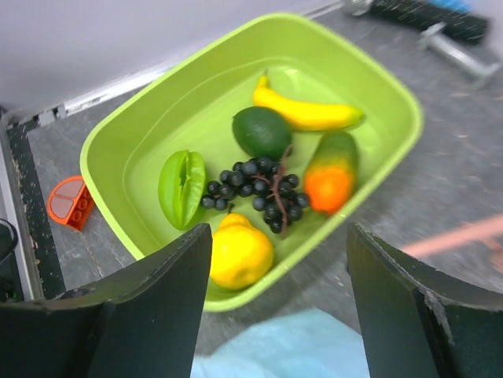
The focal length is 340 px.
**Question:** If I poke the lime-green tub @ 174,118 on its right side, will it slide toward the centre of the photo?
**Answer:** No

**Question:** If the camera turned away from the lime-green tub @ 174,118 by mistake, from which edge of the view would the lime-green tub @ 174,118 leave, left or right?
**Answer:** Left

